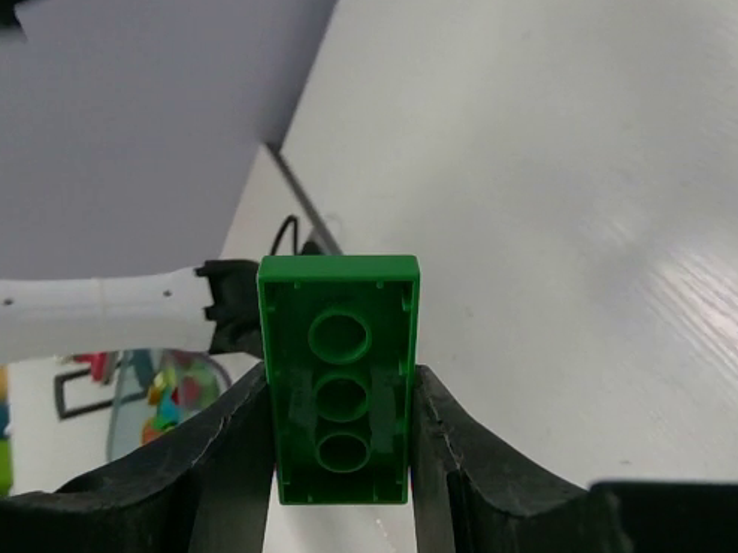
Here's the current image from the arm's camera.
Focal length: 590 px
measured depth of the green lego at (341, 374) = 13 centimetres
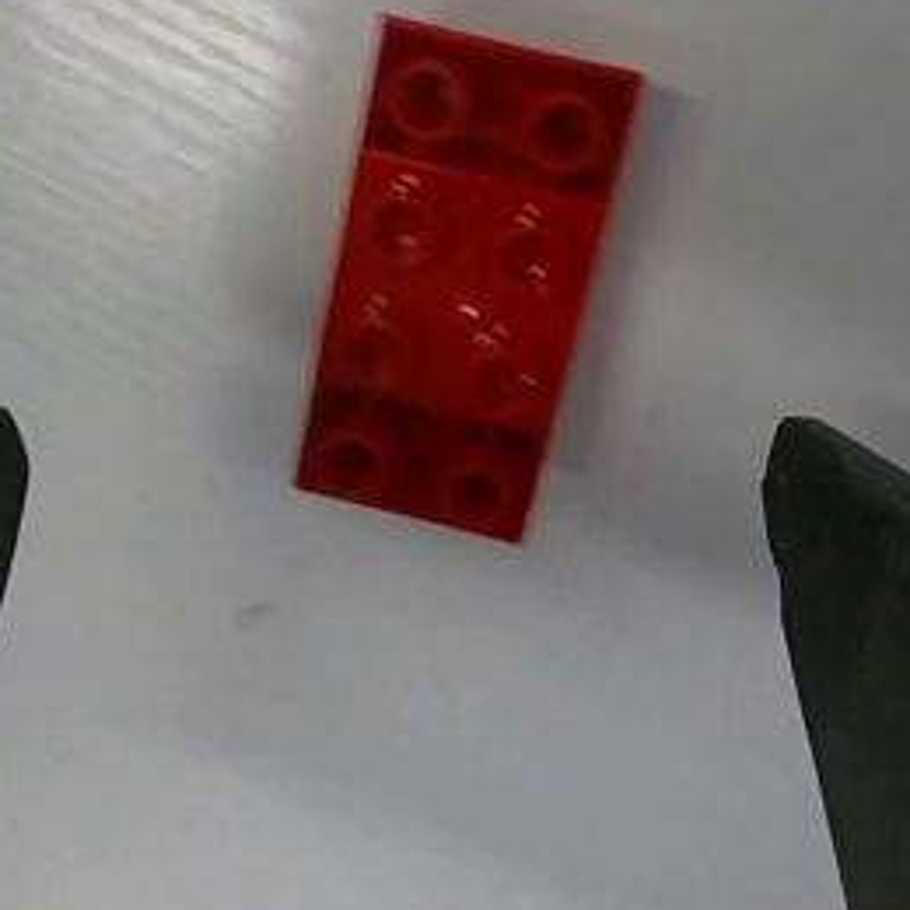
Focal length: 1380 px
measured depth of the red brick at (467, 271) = 17 centimetres
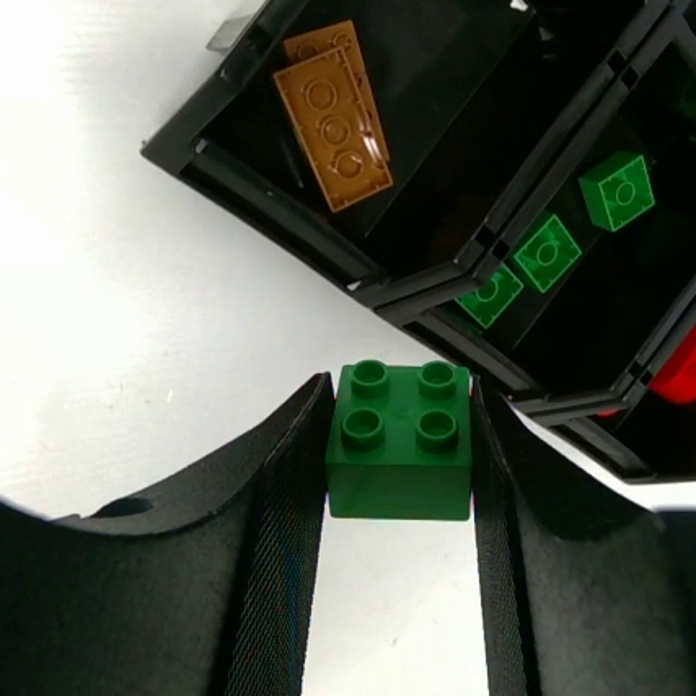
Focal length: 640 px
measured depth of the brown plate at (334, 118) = 27 centimetres
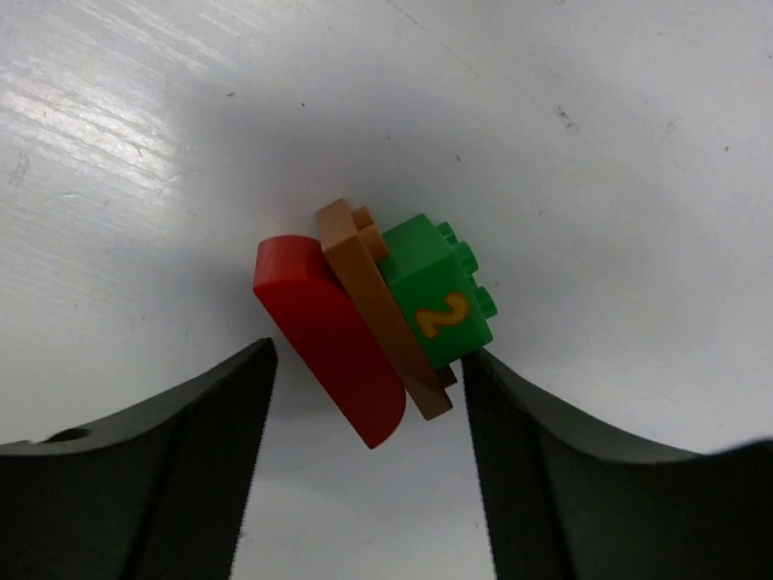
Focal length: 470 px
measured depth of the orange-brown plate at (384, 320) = 12 centimetres
